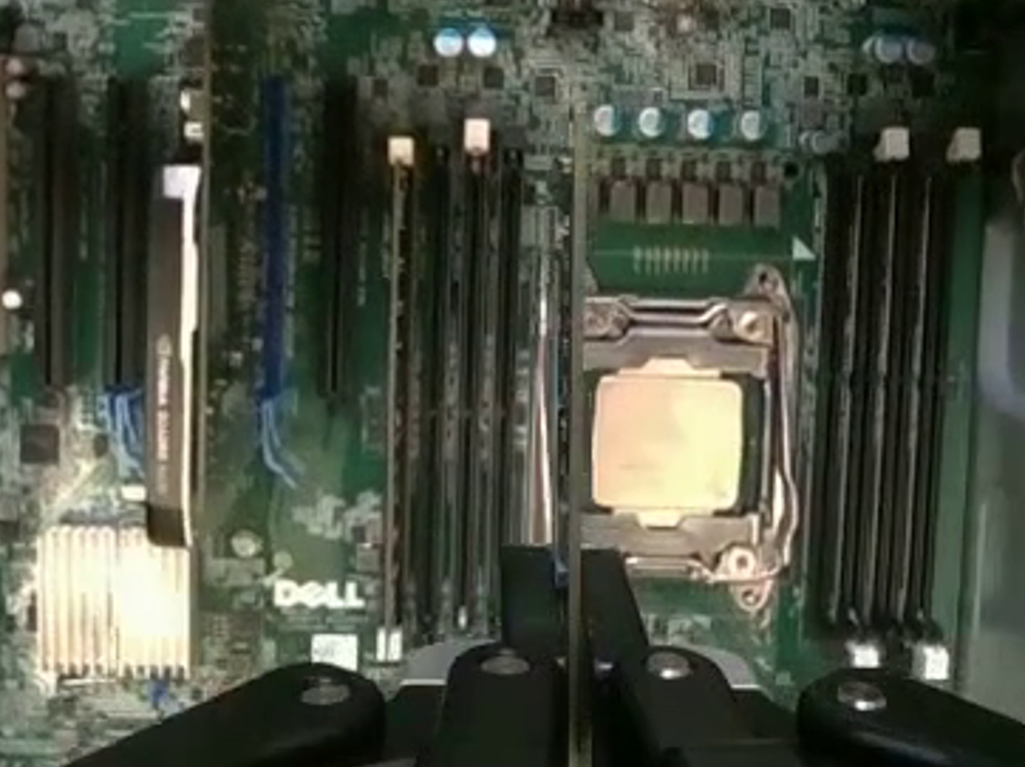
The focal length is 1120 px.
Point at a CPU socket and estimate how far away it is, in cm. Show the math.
Position in the image: (689, 375)
Edge pixels: (684, 575), (688, 300)
Size in pixels = √((688 − 684)² + (575 − 300)²) = 275 px
Actual size ≈ 8.0 cm
Depth = focal length × actual size ÷ size in pixels = 1120 × 8.0 ÷ 275 = 32.6 cm
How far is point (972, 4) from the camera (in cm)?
32.0
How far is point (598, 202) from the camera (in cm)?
31.8
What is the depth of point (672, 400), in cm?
31.9
